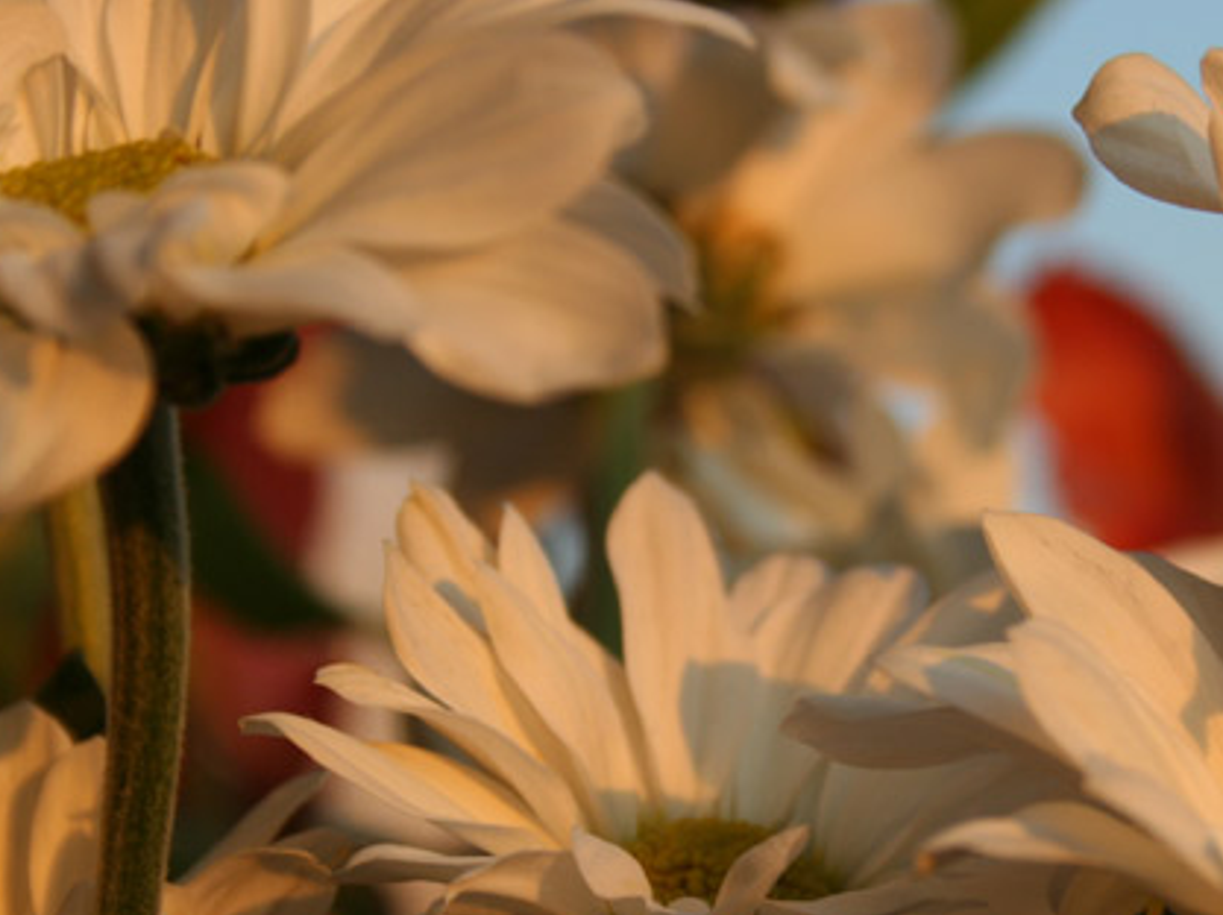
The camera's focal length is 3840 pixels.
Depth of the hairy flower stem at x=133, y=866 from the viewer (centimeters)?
~19.7 centimeters
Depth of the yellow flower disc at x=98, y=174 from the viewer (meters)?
~0.200 meters
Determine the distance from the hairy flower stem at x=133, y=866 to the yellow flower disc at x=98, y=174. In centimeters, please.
~3.6 centimeters
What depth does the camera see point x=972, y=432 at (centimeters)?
~33.9 centimeters
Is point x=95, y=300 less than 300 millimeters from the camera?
yes
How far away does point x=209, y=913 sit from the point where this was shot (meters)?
~0.213 meters
